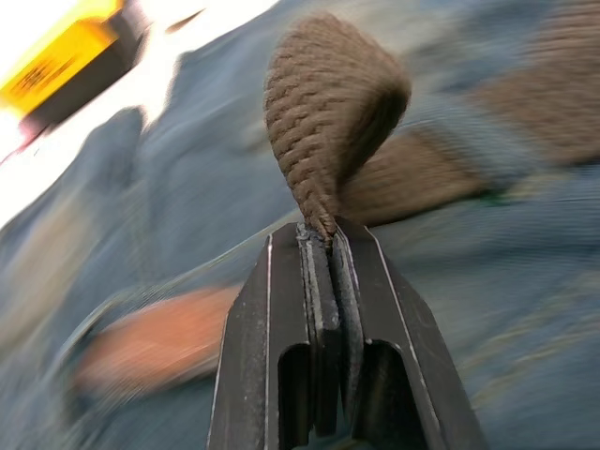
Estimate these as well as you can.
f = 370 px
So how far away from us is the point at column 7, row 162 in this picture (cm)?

57.8 centimetres

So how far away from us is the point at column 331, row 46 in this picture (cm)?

9.2 centimetres

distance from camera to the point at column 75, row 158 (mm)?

368 millimetres

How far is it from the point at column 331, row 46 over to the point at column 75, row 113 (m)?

0.554 metres

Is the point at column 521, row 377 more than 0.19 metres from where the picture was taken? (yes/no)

No

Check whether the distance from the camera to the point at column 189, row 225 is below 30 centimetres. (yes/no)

Yes

